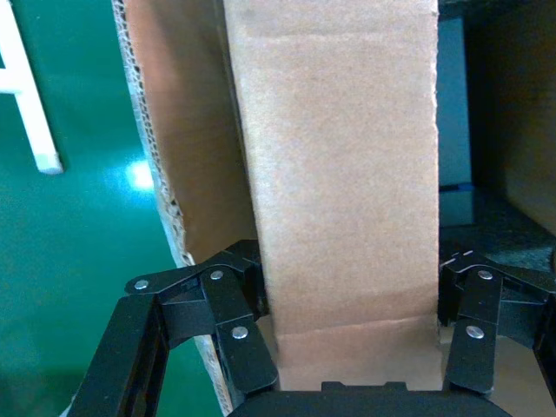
Operator: What distance is there between point (296, 372) and point (529, 321)? Answer in cm.
Robot: 7 centimetres
Operator: distance from point (531, 311) to point (333, 366)? Answer in cm.
Robot: 6 centimetres
Operator: Which of point (454, 118) and point (333, 366) is at the greater distance from the camera?
Robot: point (454, 118)
Operator: From the camera's point of view, is point (296, 372) more than 6.9 centimetres away?
Robot: yes
Operator: How far back from the lens is point (552, 144)? Answer in cm.
Robot: 32 centimetres
Operator: Point (531, 311) or point (552, 248), which one's closer?
Robot: point (531, 311)
Operator: Can you tell how far point (529, 321) is from the camera? Answer in cm.
Robot: 11 centimetres
